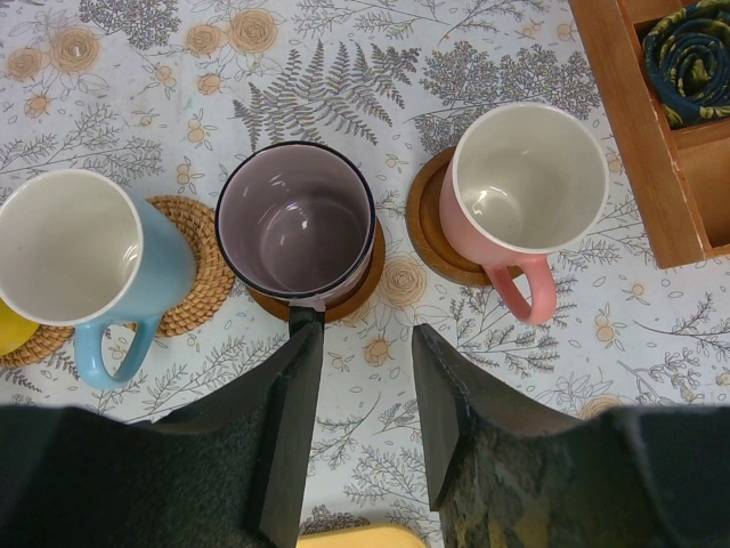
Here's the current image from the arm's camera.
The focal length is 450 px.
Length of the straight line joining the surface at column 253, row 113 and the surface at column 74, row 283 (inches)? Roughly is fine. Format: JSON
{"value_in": 7}
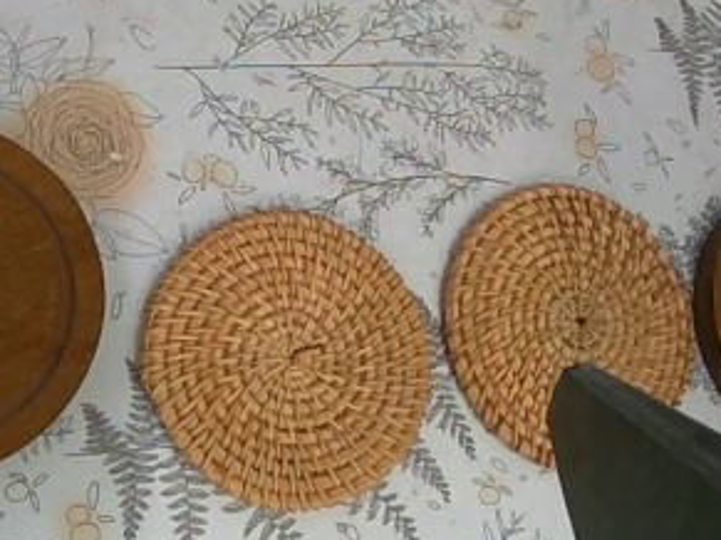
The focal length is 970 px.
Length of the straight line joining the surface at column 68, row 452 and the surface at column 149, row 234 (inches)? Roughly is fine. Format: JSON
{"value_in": 3}
